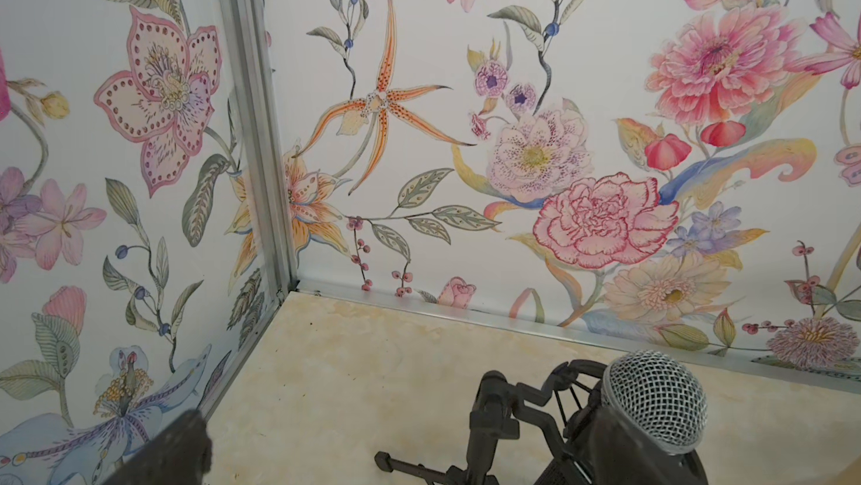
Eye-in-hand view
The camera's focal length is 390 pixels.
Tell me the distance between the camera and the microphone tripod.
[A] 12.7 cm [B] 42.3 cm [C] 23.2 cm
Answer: C
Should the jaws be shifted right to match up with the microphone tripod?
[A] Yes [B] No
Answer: A
